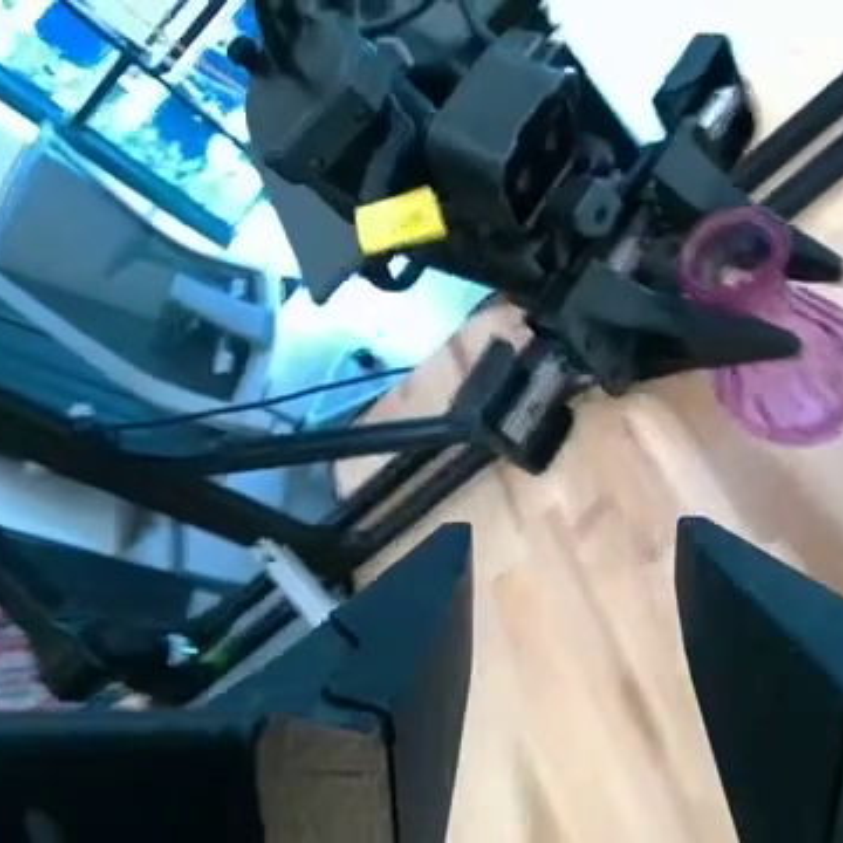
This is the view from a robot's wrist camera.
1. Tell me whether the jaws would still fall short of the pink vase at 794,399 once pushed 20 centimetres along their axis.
no
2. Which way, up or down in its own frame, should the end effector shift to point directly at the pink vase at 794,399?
It's down.
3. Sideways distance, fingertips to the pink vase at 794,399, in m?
0.092 metres right, roughly.
